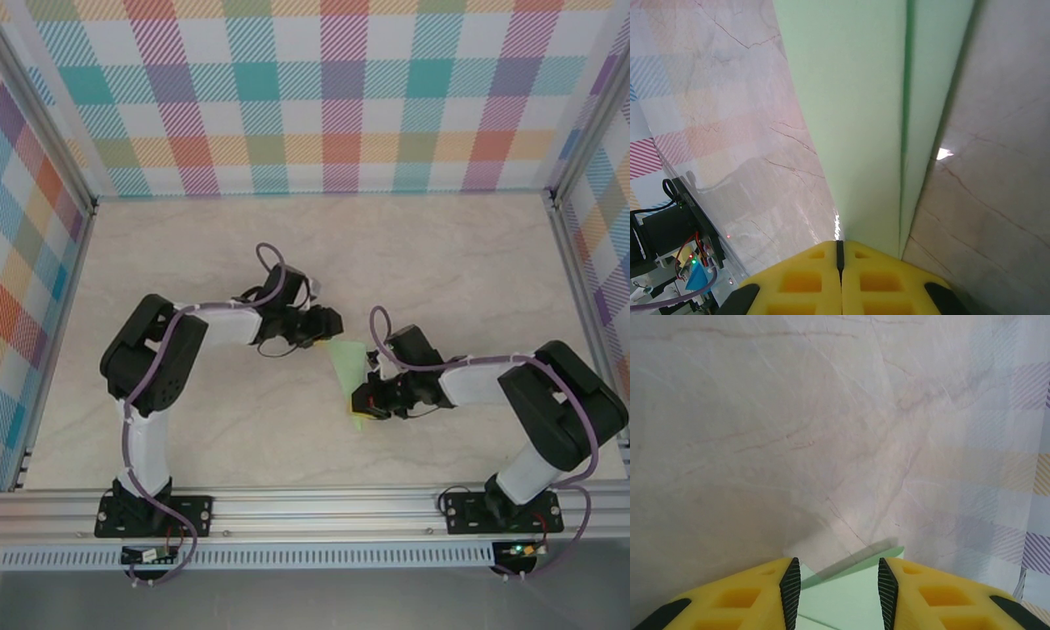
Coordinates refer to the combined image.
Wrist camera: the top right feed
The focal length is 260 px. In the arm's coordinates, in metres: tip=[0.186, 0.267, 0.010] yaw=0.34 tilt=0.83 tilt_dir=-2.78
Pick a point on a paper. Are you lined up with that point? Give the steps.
Paper: at (860, 119)
Going straight down, the gripper lands at: (848, 250)
Gap right in the image ≈ 0.005 m
Gap up in the image ≈ 0.052 m
Image right, in the arm's axes = (cos(yaw), sin(yaw)) = (cos(0.34), sin(0.34)) = (0.943, 0.333)
Image up, in the arm's axes = (-sin(yaw), cos(yaw)) = (-0.333, 0.943)
Move = gap right × image right + gap up × image up = 0.005 × (0.943, 0.333) + 0.052 × (-0.333, 0.943) = (-0.013, 0.051) m
New position = tip + move = (0.186, 0.267) + (-0.013, 0.051) = (0.173, 0.318) m
Length of the move = √((-0.013)² + 0.051²) = 0.053 m
Lined up (within 0.02 m)? 0.053 ≥ 0.02, so no
